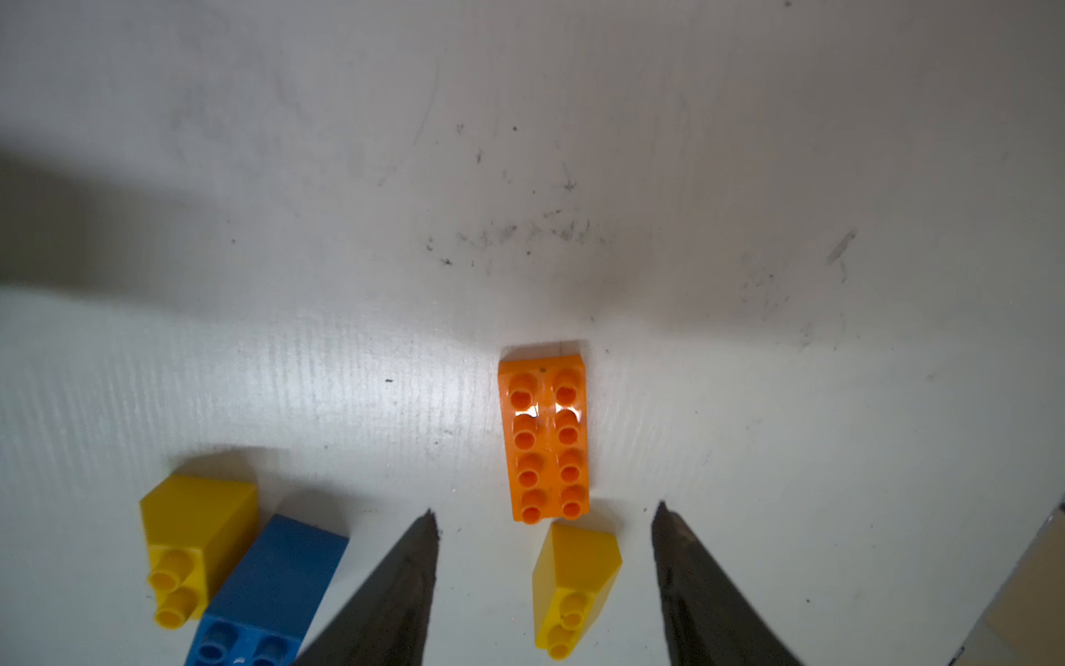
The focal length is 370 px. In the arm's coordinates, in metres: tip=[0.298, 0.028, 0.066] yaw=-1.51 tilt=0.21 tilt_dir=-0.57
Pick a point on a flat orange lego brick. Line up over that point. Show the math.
Flat orange lego brick: at (543, 438)
Going straight down, the gripper lands at: (525, 437)
Gap right in the image ≈ 0.008 m
Gap up in the image ≈ -0.002 m
Image right, in the arm's axes = (cos(yaw), sin(yaw)) = (cos(-1.51), sin(-1.51)) = (0.061, -0.998)
Image up, in the arm's axes = (-sin(yaw), cos(yaw)) = (0.998, 0.061)
Move = gap right · image right + gap up · image up = 0.008 · (0.061, -0.998) + (-0.002) · (0.998, 0.061) = (-0.002, -0.008) m
New position = tip + move = (0.298, 0.028) + (-0.002, -0.008) = (0.296, 0.020) m
Distance to move = √((-0.002)² + (-0.008)²) = 0.008 m
Lined up before moving (within 0.02 m)? 0.008 < 0.02, so yes
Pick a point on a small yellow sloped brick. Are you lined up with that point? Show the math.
Small yellow sloped brick: at (577, 578)
Going straight down, the gripper lands at: (525, 437)
Gap right in the image ≈ 0.020 m
Gap up in the image ≈ -0.059 m
Image right, in the arm's axes = (cos(yaw), sin(yaw)) = (cos(-1.51), sin(-1.51)) = (0.061, -0.998)
Image up, in the arm's axes = (-sin(yaw), cos(yaw)) = (0.998, 0.061)
Move = gap right · image right + gap up · image up = 0.020 · (0.061, -0.998) + (-0.059) · (0.998, 0.061) = (-0.058, -0.024) m
New position = tip + move = (0.298, 0.028) + (-0.058, -0.024) = (0.240, 0.004) m
Distance to move = √((-0.058)² + (-0.024)²) = 0.063 m
Lined up (within 0.02 m)? 0.063 ≥ 0.02, so no
